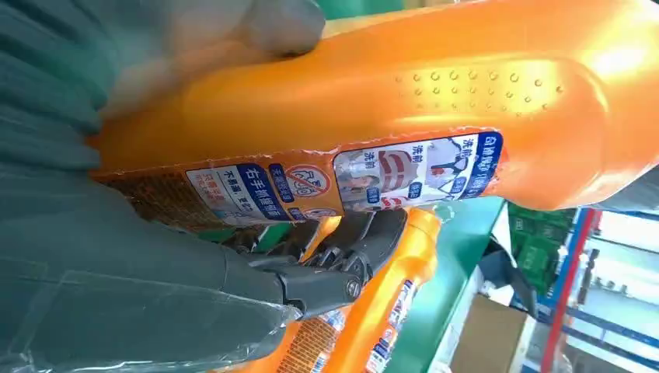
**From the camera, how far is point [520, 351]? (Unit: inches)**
31.8 inches

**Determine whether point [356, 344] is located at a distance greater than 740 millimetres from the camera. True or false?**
false

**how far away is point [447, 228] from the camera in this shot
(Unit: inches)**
23.3 inches

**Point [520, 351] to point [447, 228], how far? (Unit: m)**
0.467 metres

